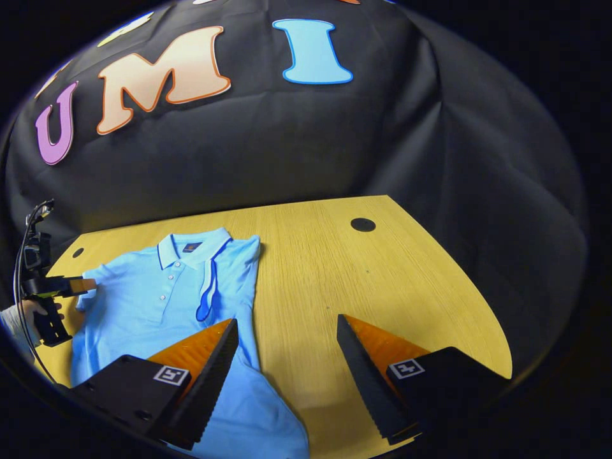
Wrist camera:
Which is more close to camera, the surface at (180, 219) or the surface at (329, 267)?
surface at (329, 267)

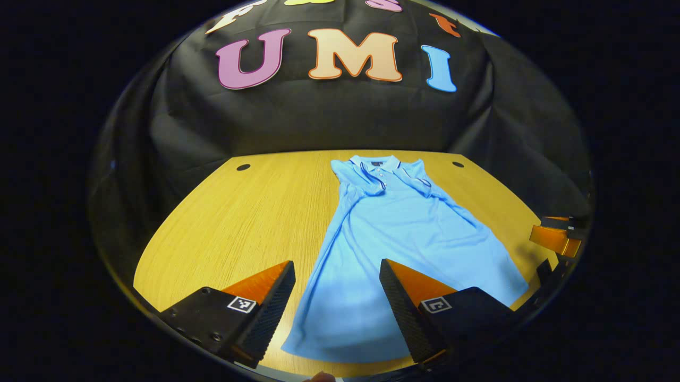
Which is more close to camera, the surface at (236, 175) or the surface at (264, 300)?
surface at (264, 300)

